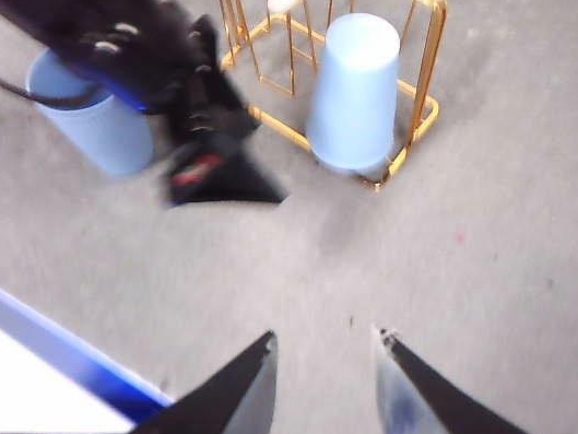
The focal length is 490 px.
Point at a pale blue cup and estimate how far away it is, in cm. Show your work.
Location: (350, 129)
Endpoints: (346, 171), (359, 13)
Span in the image = sqrt((359 - 346)^2 + (171 - 13)^2) = 159 px
Physical span: about 12.9 cm
Depth = focal length * physical span / span in the image = 490 * 12.9 / 159 = 39.8 cm
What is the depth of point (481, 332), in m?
0.432
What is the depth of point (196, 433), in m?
0.078
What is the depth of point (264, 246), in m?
0.460
